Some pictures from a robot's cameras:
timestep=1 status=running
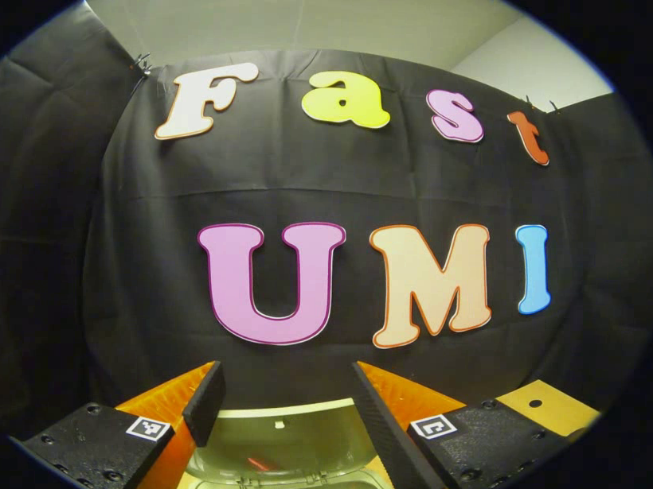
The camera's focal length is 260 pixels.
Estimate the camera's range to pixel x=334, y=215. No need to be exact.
55 cm.

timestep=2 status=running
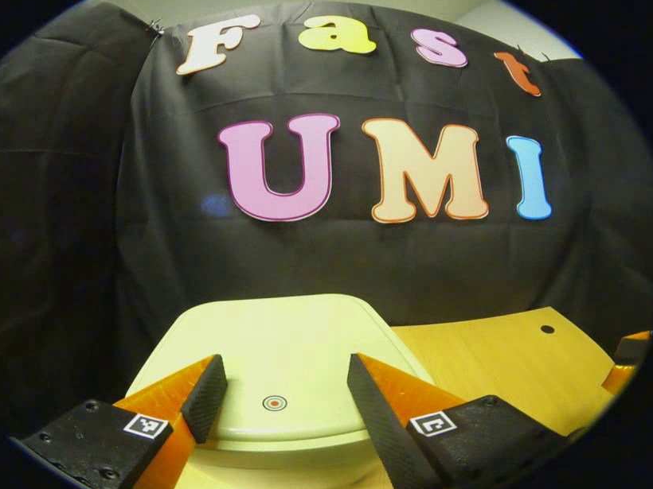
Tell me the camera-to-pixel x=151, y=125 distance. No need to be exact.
57 cm.

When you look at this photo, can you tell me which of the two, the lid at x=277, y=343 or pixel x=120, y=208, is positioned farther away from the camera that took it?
Pixel x=120, y=208.

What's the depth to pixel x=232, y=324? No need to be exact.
22 cm.

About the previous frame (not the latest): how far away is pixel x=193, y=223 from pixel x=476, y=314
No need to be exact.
75 cm.

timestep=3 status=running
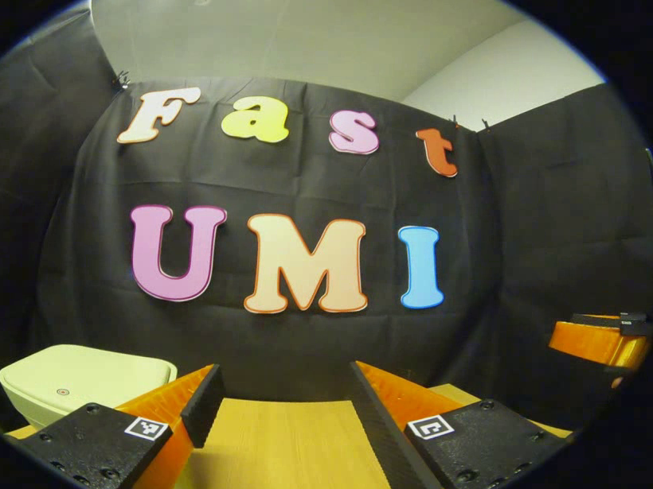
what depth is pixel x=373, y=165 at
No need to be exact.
83 cm.

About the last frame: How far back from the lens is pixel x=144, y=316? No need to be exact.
58 cm.

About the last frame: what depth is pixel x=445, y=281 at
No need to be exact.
80 cm.

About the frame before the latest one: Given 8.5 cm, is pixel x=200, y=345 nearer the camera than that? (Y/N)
N.

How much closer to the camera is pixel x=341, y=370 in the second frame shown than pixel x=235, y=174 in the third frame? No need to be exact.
55 cm.

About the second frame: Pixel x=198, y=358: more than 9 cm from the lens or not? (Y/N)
Y.

